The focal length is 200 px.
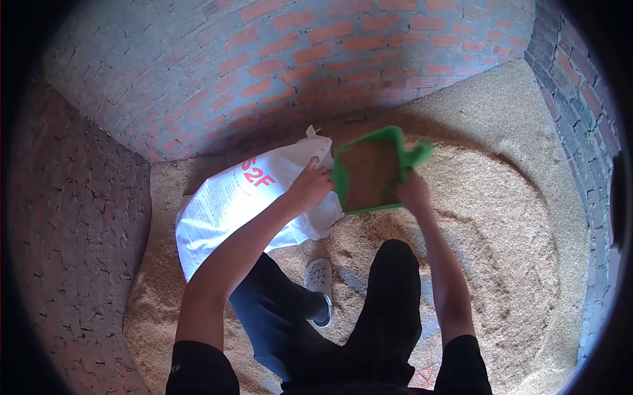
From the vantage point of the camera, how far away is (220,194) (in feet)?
2.299

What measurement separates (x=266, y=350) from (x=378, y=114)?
1144 mm

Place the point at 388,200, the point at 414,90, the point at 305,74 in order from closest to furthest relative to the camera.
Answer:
the point at 388,200 < the point at 305,74 < the point at 414,90

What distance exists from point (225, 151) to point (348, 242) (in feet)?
3.184

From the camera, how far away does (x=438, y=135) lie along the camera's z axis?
83.9cm

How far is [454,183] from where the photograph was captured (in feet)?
2.470

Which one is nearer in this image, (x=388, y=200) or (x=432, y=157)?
(x=388, y=200)

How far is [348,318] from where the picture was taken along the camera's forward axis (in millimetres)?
727

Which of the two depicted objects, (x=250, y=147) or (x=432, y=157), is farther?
(x=250, y=147)

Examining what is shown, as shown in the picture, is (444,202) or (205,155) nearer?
(444,202)

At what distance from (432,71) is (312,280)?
1106 mm

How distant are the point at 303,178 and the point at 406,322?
45.9 cm

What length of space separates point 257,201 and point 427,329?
2.794ft

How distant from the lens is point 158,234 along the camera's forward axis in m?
1.015

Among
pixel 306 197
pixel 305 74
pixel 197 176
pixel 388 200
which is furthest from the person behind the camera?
pixel 197 176

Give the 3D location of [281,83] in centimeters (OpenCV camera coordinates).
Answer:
(-15.7, -51.7, 75.8)

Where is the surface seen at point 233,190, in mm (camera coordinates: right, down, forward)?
(-294, -40, 662)

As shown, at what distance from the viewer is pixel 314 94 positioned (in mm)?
868

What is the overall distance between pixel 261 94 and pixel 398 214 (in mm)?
818

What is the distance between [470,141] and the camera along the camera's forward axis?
0.749 metres

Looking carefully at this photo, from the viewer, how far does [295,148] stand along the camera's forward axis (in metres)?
0.554

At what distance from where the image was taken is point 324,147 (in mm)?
547

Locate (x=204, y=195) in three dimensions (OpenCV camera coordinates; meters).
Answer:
(-0.473, -0.030, 0.751)
